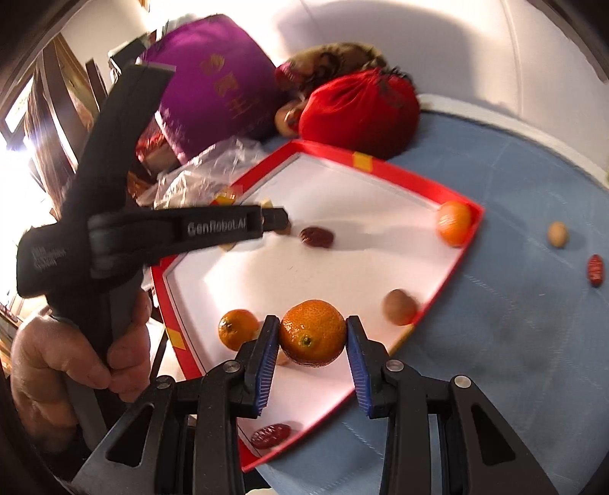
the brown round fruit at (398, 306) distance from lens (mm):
138
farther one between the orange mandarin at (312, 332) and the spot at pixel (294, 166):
spot at pixel (294, 166)
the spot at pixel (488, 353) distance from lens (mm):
112
